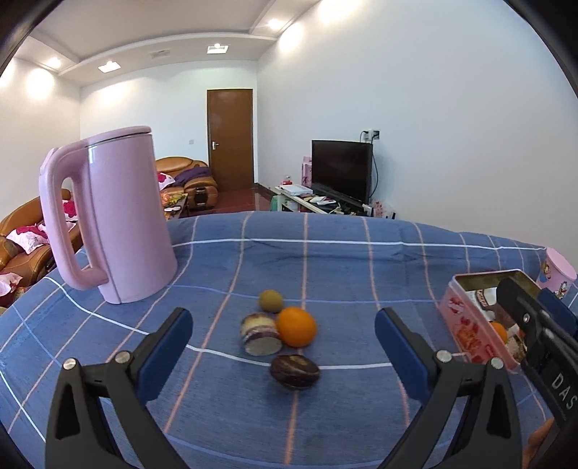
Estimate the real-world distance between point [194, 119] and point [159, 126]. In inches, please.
25.8

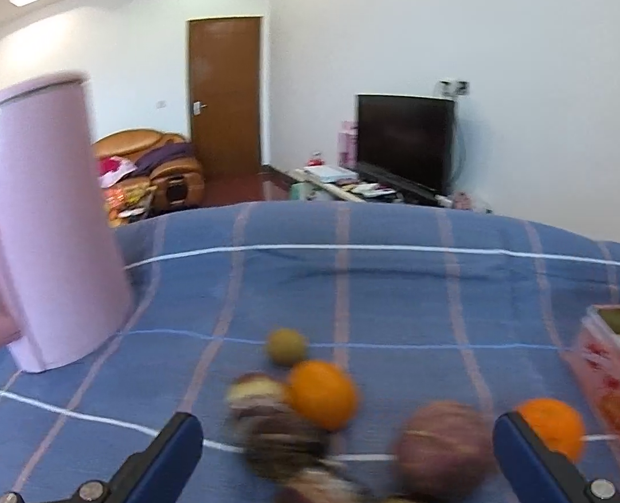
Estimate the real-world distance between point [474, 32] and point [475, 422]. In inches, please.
66.9

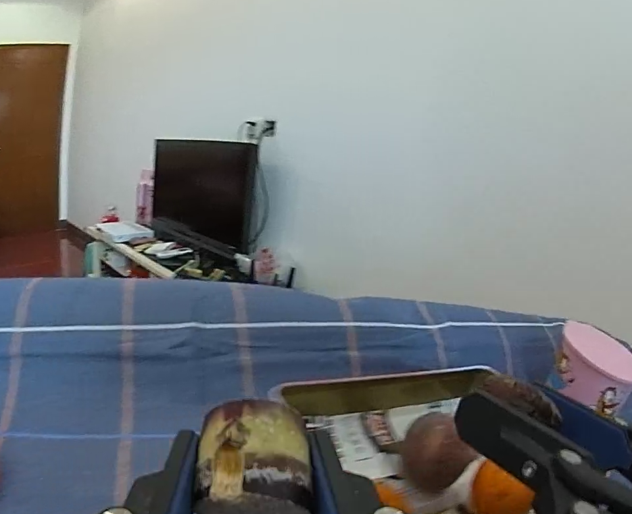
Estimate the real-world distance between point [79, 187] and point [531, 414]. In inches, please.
156.5

